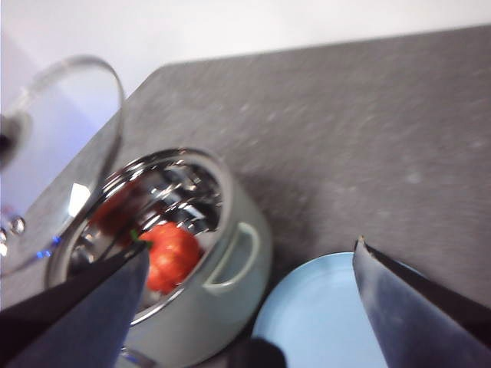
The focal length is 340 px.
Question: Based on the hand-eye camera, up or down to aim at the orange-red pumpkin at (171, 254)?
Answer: down

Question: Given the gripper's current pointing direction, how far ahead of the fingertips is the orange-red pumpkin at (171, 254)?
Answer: about 8.5 in

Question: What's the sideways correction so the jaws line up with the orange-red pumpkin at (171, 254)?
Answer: left 3.5 in

